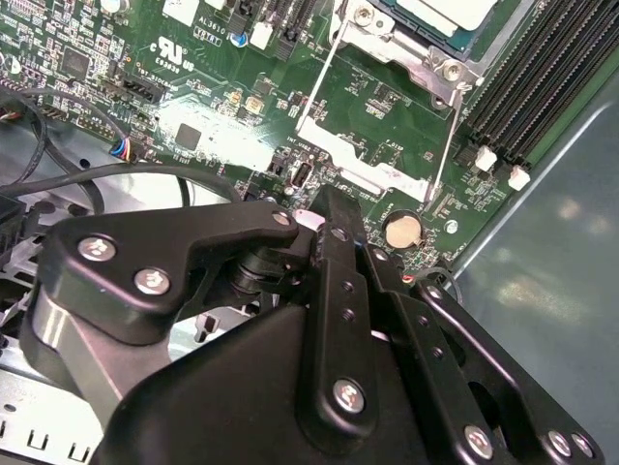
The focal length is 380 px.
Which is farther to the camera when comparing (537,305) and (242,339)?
(537,305)

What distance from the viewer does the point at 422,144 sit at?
7.64 inches

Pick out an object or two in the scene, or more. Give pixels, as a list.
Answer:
- cpu (446, 11)

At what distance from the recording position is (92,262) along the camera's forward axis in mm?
67

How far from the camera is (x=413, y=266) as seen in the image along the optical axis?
22.8 cm

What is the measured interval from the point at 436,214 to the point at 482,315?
58 mm

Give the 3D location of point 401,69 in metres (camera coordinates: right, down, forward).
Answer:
(0.044, -0.075, 0.178)

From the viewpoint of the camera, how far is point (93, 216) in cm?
7.7

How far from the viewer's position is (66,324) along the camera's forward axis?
0.07m

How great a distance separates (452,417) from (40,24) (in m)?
0.22

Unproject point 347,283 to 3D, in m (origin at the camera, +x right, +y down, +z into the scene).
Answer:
(0.010, 0.014, 0.097)

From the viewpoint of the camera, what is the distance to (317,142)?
0.473 ft

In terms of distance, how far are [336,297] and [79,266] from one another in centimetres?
5.2

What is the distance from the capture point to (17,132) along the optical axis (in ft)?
0.67

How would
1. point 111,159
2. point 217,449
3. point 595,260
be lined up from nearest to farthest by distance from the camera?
point 217,449 < point 595,260 < point 111,159

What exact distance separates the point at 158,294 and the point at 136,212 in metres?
0.03

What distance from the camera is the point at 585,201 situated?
16.4cm

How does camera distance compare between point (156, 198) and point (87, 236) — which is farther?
point (156, 198)
